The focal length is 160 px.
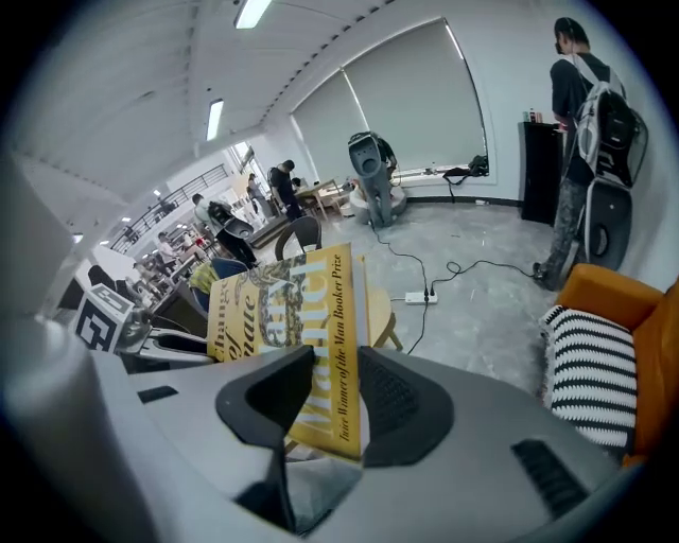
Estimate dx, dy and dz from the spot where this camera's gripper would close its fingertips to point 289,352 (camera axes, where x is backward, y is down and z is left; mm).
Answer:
(12, 0, 25)

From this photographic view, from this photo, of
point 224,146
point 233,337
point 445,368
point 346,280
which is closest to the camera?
point 445,368

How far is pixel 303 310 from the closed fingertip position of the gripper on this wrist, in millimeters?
33

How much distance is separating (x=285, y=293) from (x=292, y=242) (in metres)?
3.27

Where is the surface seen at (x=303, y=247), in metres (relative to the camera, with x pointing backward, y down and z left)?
(-1.531, -0.224, 0.341)

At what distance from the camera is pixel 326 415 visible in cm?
9.9

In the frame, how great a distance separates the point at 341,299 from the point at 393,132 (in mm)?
2944

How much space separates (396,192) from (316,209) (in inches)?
74.13

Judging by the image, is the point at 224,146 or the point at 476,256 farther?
the point at 224,146

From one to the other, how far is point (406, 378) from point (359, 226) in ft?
8.19

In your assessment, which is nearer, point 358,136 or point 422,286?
point 422,286

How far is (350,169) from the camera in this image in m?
2.88

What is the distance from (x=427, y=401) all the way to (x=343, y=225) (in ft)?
9.12

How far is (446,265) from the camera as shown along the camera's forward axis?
121.1 centimetres

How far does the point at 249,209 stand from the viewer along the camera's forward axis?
441.0cm

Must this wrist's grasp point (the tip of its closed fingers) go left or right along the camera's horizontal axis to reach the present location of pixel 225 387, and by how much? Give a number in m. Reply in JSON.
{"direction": "left", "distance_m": 0.041}

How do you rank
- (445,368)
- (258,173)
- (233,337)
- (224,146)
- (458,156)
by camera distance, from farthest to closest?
(258,173) → (224,146) → (458,156) → (233,337) → (445,368)

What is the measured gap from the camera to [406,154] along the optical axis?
6.795ft

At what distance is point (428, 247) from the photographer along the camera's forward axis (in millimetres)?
1467

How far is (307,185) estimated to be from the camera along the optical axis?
3733mm

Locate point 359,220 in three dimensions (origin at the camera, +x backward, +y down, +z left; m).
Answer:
(-2.416, -0.785, -0.310)

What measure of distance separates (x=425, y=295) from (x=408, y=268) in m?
0.36

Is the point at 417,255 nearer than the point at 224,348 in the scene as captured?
No

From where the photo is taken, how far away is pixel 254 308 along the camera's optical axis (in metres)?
0.14

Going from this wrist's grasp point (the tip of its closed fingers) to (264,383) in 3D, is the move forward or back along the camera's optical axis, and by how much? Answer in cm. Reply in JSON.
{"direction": "back", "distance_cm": 4.4}

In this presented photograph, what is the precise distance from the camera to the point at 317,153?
10.307 feet

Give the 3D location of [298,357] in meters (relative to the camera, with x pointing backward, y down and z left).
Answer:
(-0.093, 0.056, 0.026)
